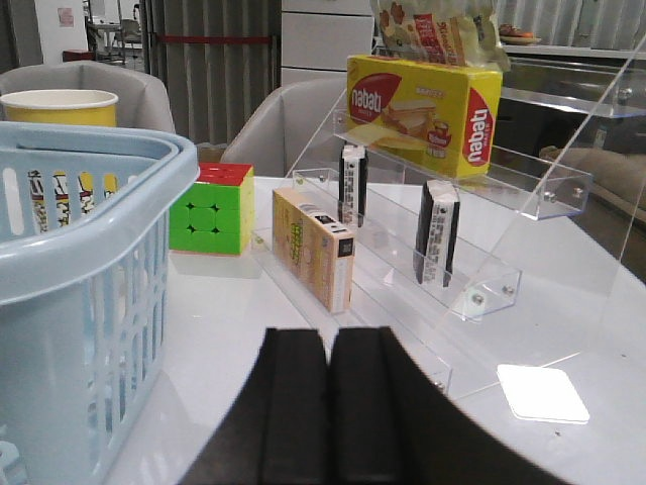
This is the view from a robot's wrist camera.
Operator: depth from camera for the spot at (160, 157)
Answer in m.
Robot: 0.366 meters
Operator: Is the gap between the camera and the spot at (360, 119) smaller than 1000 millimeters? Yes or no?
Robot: yes
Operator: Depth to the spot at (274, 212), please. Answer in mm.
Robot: 587 millimeters
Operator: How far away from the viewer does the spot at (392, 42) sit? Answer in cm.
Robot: 51.4 centimeters
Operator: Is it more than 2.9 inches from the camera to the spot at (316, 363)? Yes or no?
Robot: yes
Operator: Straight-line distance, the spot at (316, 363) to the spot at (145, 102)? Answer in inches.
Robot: 41.3 inches
